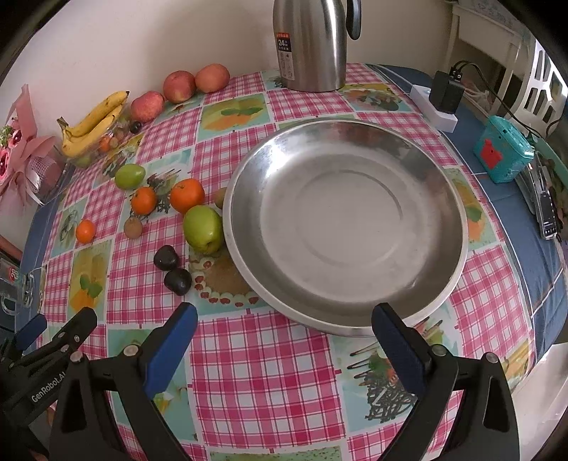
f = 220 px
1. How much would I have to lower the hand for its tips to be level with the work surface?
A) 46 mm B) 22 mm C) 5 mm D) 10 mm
A
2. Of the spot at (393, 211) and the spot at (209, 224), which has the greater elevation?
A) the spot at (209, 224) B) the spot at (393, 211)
A
